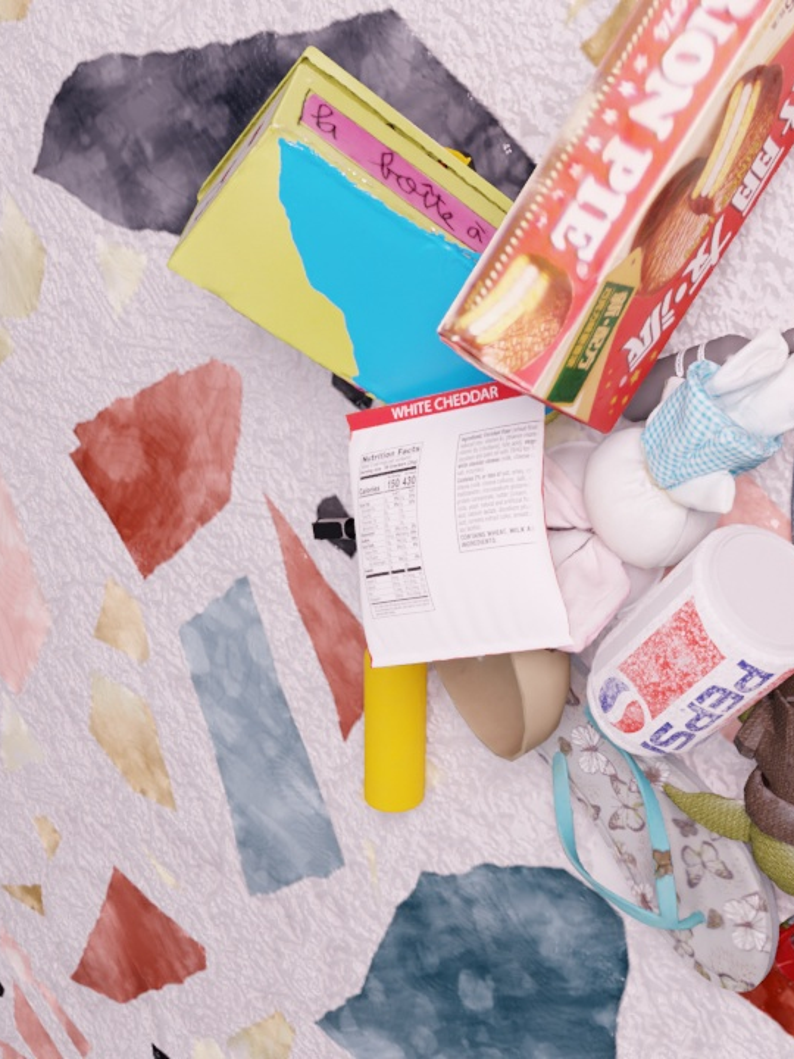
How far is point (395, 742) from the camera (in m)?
0.908
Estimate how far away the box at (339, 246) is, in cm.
73.4
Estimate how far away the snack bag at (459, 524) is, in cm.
72.3
